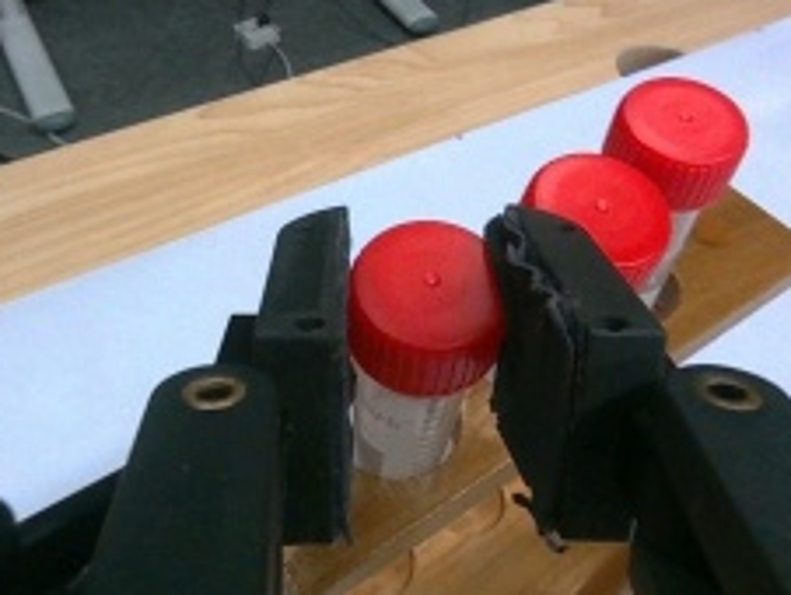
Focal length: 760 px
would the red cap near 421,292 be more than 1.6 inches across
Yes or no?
no
